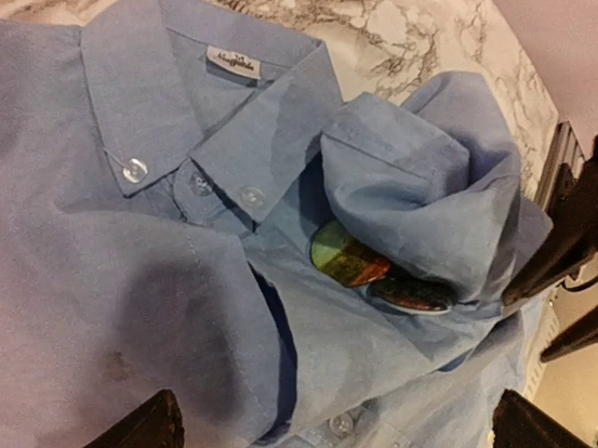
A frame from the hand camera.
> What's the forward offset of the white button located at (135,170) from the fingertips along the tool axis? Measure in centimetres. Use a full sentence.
The axial distance from the jaws to the white button located at (135,170) is 8.6 cm.
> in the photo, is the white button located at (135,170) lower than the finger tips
No.
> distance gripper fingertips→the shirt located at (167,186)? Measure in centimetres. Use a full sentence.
Distance from the claw tips to the shirt located at (167,186) is estimated at 13.0 cm.
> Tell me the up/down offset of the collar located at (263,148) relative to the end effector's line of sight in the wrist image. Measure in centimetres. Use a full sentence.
In the wrist view, the vertical jog that puts the tool tip in line with the collar located at (263,148) is 4.8 cm up.
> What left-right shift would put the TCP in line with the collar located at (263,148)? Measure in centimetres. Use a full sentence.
Measured left/right from the fingertips, the collar located at (263,148) sits 3.7 cm left.
